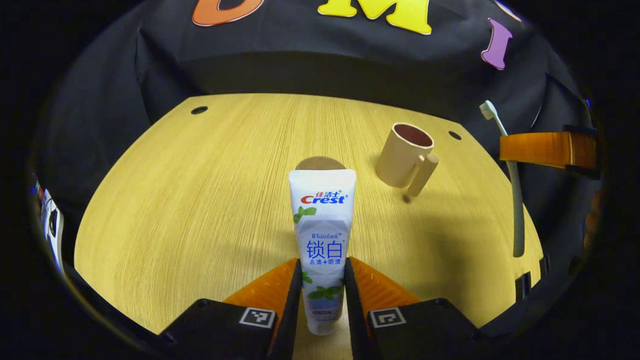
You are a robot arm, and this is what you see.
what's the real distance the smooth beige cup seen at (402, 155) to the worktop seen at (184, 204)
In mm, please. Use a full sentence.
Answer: The smooth beige cup seen at (402, 155) and the worktop seen at (184, 204) sit about 345 millimetres from each other.
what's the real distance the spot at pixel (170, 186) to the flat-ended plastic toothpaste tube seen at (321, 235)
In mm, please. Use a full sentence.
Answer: The spot at pixel (170, 186) and the flat-ended plastic toothpaste tube seen at (321, 235) sit about 298 millimetres from each other.
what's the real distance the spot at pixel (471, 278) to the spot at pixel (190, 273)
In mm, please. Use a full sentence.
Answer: The spot at pixel (471, 278) and the spot at pixel (190, 273) sit about 395 millimetres from each other.
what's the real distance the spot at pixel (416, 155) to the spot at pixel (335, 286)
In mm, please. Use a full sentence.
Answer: The spot at pixel (416, 155) and the spot at pixel (335, 286) sit about 229 millimetres from each other.
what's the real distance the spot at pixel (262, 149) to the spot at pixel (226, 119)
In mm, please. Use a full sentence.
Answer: The spot at pixel (262, 149) and the spot at pixel (226, 119) sit about 184 millimetres from each other.
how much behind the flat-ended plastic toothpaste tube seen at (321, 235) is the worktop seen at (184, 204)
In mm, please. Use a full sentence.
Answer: The depth of the worktop seen at (184, 204) exceeds that of the flat-ended plastic toothpaste tube seen at (321, 235) by 128 millimetres.
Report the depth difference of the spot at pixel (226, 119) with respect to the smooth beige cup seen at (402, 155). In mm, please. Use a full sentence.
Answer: The extra depth of the spot at pixel (226, 119) over the smooth beige cup seen at (402, 155) is 157 millimetres.
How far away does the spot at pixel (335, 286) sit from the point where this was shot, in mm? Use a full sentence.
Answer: Along the camera's viewing axis, the spot at pixel (335, 286) is 121 millimetres out.
